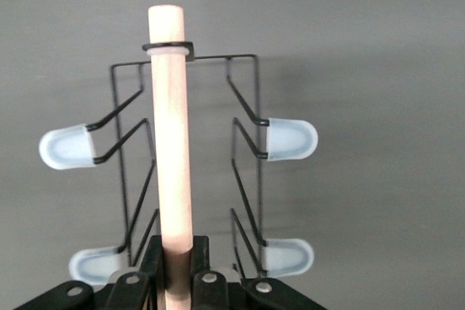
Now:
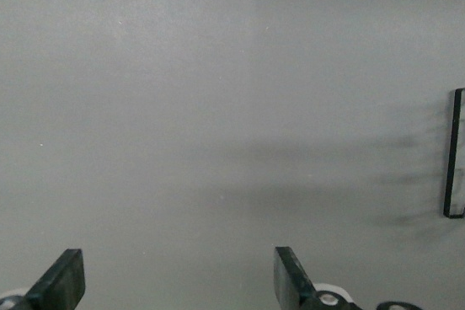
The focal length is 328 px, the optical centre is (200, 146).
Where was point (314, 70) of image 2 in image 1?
[296, 105]
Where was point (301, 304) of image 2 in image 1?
on the gripper
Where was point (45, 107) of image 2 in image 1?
out of view
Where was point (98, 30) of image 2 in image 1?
[20, 91]
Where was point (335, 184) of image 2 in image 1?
[336, 230]
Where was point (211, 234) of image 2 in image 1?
hidden
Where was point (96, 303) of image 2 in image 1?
out of view
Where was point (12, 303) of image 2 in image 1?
on the gripper
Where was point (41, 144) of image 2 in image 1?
out of view
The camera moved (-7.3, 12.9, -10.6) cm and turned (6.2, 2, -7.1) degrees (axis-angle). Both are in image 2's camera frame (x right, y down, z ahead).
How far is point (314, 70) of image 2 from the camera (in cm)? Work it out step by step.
Match in image 1: (296, 105)
Lens distortion: small
With the camera's turn undone = (296, 105) rotated by (-6.2, -2, 7.1) degrees = (285, 152)
Disparity in y = 152 − 70 = 82 px
Pixels from centre = 152 − 146 = 6 px
Depth = (focal length × move down − pixels from centre × move ahead) ÷ disparity = (328 × 12.9 − 6 × (-10.6)) ÷ 82 = (4231.2 − (-63.6)) ÷ 82 = 4294.8 ÷ 82 = 52.4 cm
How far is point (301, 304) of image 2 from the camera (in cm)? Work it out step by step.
Match in image 1: it moves with the camera, so can't triangulate
Estimated depth ≈ 11.2 cm
